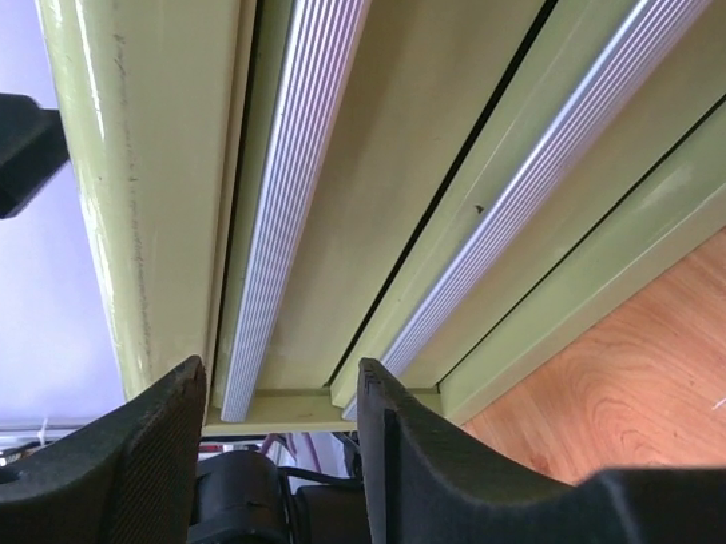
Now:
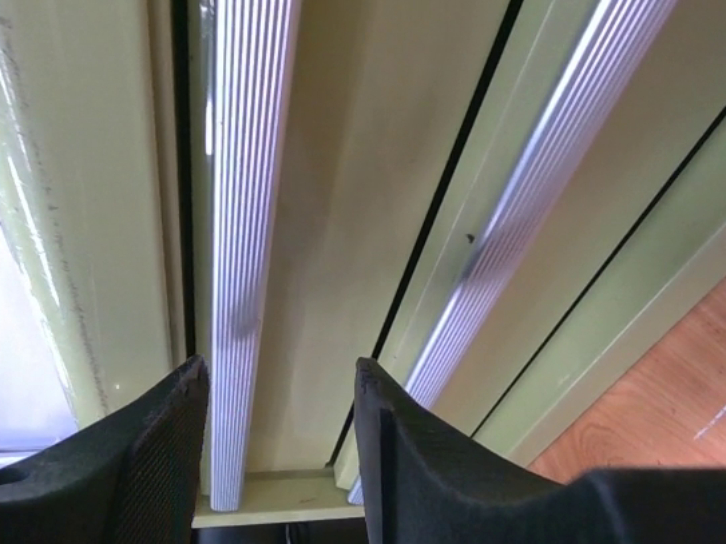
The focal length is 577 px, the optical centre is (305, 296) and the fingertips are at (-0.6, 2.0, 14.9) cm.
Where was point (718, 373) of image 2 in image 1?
out of view
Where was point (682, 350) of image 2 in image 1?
[700, 323]
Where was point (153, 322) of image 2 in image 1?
[201, 263]
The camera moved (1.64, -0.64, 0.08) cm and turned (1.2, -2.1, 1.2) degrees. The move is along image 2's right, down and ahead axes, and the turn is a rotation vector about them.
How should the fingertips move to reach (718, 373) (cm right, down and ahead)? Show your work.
Same point in image 1: out of view, so can't triangulate
Depth by eye ≈ 15.5 cm
Right of the camera = (x − centre x) × depth ÷ focal length = (718 − 305) × 15.5 ÷ 577 = 11.1 cm
Down from the camera = (y − centre y) × depth ÷ focal length = (373 − 296) × 15.5 ÷ 577 = 2.1 cm
From the fingertips = (right, down, depth) − fingertips = (11.1, 2.1, 15.5) − (-0.6, 2.0, 14.9) = (11.7, 0.1, 0.6) cm
Between the fingers? no
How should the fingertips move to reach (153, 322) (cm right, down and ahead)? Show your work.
Same point in image 1: (201, 263)
Lens distortion: small
With the camera's turn undone = (201, 263) rotated by (-1.2, 2.1, -1.2) degrees = (222, 277)
Disparity in x = 222 − 153 = 69 px
Pixels from centre = 222 − 305 = -83 px
Depth = (focal length × move right − pixels from centre × move ahead) ÷ disparity = (577 × 1.64 − (-83) × 0.08) ÷ 69 = (946.28 − (-6.64)) ÷ 69 = 952.92 ÷ 69 = 13.8 cm
Right of the camera = (x − centre x) × depth ÷ focal length = (153 − 305) × 13.8 ÷ 577 = -3.6 cm
Down from the camera = (y − centre y) × depth ÷ focal length = (322 − 296) × 13.8 ÷ 577 = 0.6 cm
From the fingertips = (right, down, depth) − fingertips = (-3.6, 0.6, 13.8) − (-0.6, 2.0, 14.9) = (-3.0, -1.4, -1.1) cm
Between the fingers? maybe
